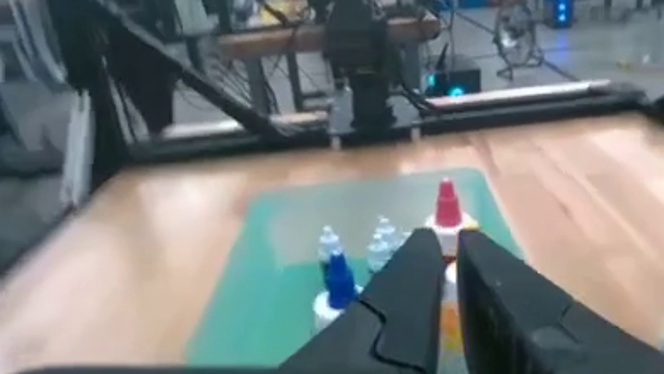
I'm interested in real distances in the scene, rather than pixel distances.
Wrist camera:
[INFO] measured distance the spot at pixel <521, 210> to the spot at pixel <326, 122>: 37.6 centimetres
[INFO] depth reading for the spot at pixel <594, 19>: 407.9 centimetres
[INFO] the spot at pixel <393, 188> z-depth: 46.1 centimetres
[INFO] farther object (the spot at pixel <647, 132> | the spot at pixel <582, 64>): the spot at pixel <582, 64>
